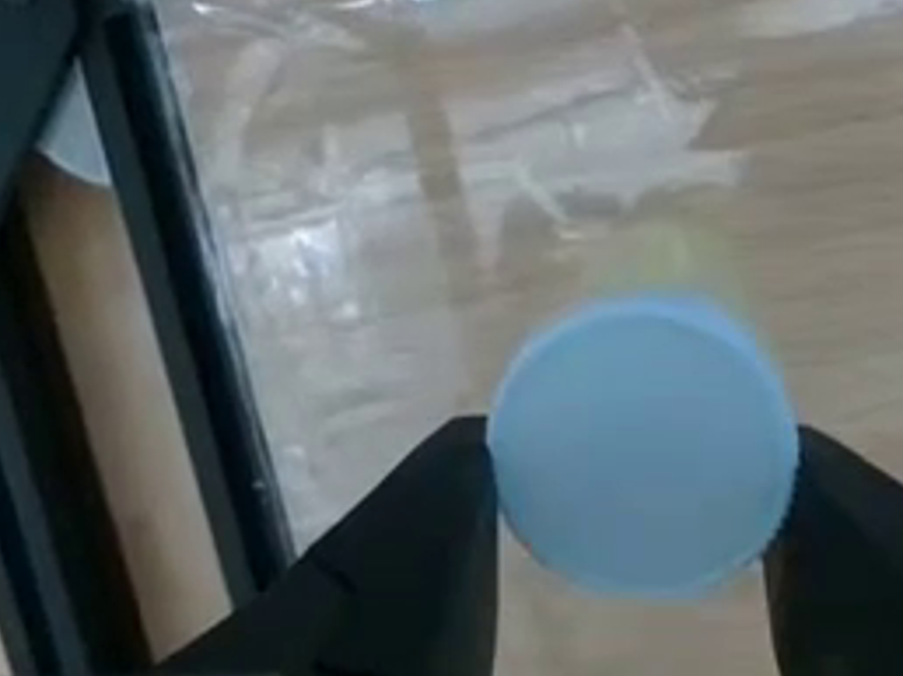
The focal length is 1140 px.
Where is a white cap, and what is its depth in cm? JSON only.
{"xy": [645, 422], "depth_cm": 9.3}
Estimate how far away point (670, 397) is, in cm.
9.3
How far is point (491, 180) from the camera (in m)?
0.172
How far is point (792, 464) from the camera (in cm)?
9.4
